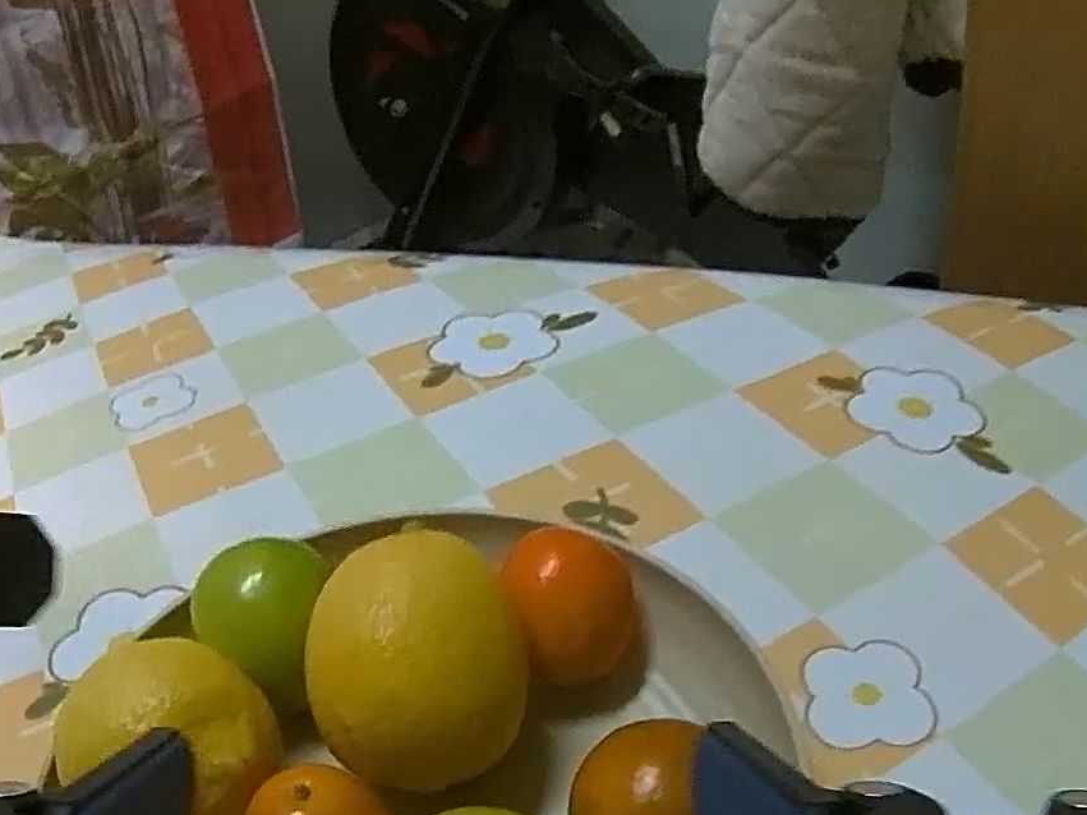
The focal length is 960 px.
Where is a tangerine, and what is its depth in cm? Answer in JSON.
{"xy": [570, 603], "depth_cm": 24.0}
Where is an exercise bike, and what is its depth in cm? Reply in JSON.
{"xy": [487, 45], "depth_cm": 108.4}
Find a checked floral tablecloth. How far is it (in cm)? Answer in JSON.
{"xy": [1060, 440], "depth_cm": 30.5}
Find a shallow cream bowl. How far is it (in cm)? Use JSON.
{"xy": [722, 643], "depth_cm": 23.8}
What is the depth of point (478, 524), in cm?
28.1
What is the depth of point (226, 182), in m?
1.11
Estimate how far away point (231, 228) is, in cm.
114.8
